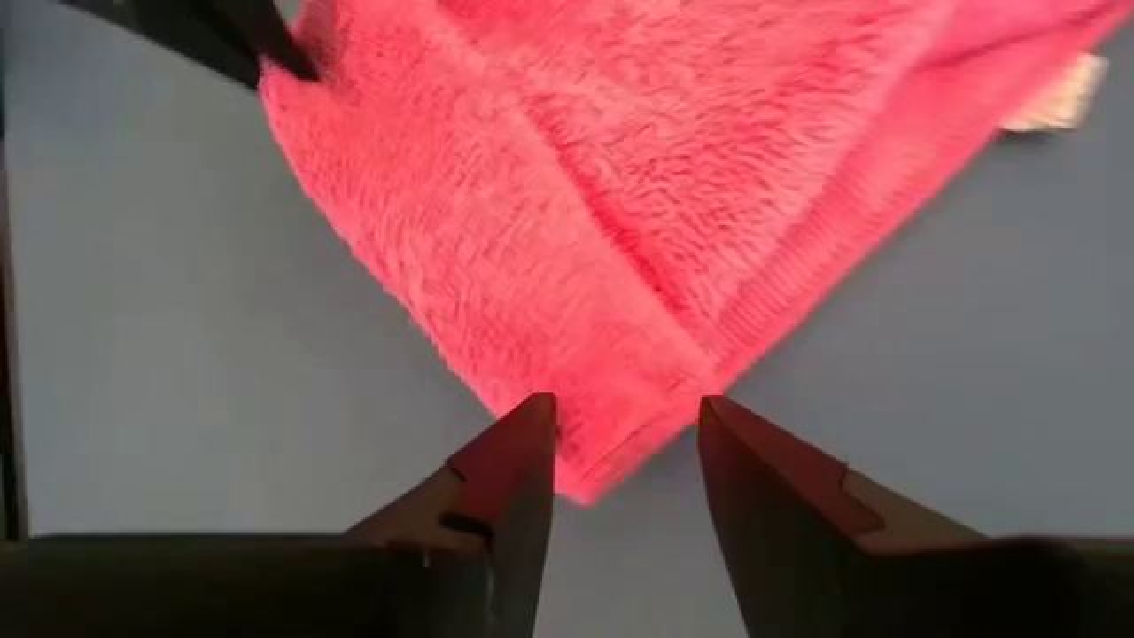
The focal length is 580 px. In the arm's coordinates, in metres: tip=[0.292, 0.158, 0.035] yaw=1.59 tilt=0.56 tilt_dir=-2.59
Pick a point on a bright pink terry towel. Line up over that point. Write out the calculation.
Bright pink terry towel: at (608, 174)
Going straight down, the gripper lands at: (636, 416)
Offset right in the image ≈ -0.006 m
Offset up in the image ≈ 0.055 m
Image right, in the arm's axes = (cos(yaw), sin(yaw)) = (cos(1.59), sin(1.59)) = (-0.019, 1.000)
Image up, in the arm's axes = (-sin(yaw), cos(yaw)) = (-1.000, -0.019)
Move = offset right · image right + offset up · image up = -0.006 · (-0.019, 1.000) + 0.055 · (-1.000, -0.019) = (-0.055, -0.007) m
New position = tip + move = (0.292, 0.158) + (-0.055, -0.007) = (0.237, 0.151) m
Length of the move = √((-0.055)² + (-0.007)²) = 0.055 m
Lined up before the move (within 0.02 m)? 0.055 ≥ 0.02, so no
